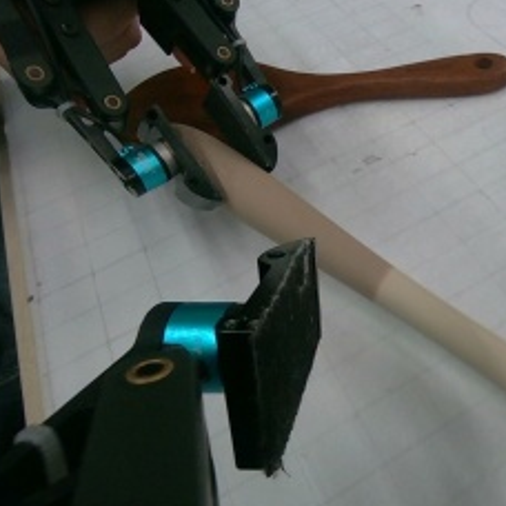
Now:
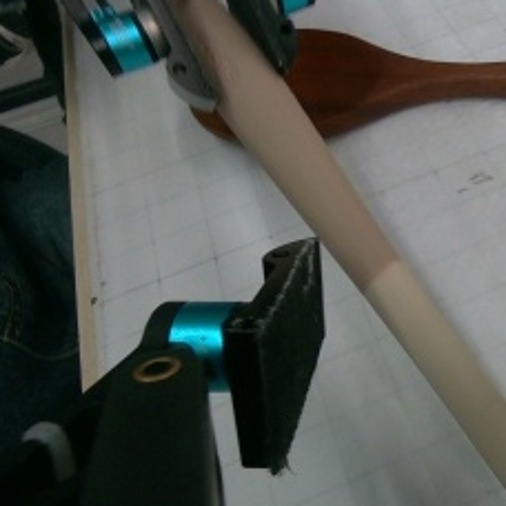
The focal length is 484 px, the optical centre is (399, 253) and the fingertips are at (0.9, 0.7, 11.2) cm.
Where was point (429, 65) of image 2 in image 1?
[320, 77]
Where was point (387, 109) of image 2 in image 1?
[289, 117]
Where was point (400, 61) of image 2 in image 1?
[296, 76]
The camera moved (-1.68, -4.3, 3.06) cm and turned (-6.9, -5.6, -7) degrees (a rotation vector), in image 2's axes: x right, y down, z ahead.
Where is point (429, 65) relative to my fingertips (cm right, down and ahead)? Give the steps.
In image 1: (320, 77)
Lens distortion: small
Corrected for the turn = (320, 77) rotated by (6.9, 5.6, 7) degrees = (392, 4)
Shift in y = 4 - 65 = -61 px
Pixels from centre = 4 - 253 = -249 px
Depth = (focal length * move down - pixels from centre * move ahead) / shift = (484 * (-4.3) - (-249) * 3.06) / (-61) = (-2081.2 - (-761.94)) / (-61) = -1319.26 / (-61) = 21.6 cm
Right of the camera = (x - centre x) * depth / focal length = (429 - 399) * 21.6 / 484 = 1.3 cm
Down from the camera = (y - centre y) * depth / focal length = (65 - 253) * 21.6 / 484 = -8.4 cm
Offset = (right, down, depth) - fingertips = (1.3, -8.4, 21.6) - (0.9, 0.7, 11.2) = (0.4, -9.1, 10.4) cm
Is that point where the fingertips would close? no
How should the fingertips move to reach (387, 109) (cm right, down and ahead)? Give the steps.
In image 1: (289, 117)
Lens distortion: small
Corrected for the turn = (289, 117) rotated by (6.9, 5.6, 7) degrees = (355, 44)
Shift in y = 44 - 109 = -65 px
Pixels from centre = 44 - 253 = -209 px
Depth = (focal length * move down - pixels from centre * move ahead) / shift = (484 * (-4.3) - (-209) * 3.06) / (-65) = (-2081.2 - (-639.54)) / (-65) = -1441.66 / (-65) = 22.2 cm
Right of the camera = (x - centre x) * depth / focal length = (387 - 399) * 22.2 / 484 = -0.6 cm
Down from the camera = (y - centre y) * depth / focal length = (109 - 253) * 22.2 / 484 = -6.6 cm
Offset = (right, down, depth) - fingertips = (-0.6, -6.6, 22.2) - (0.9, 0.7, 11.2) = (-1.5, -7.3, 11.0) cm
Is that point where the fingertips would close? no
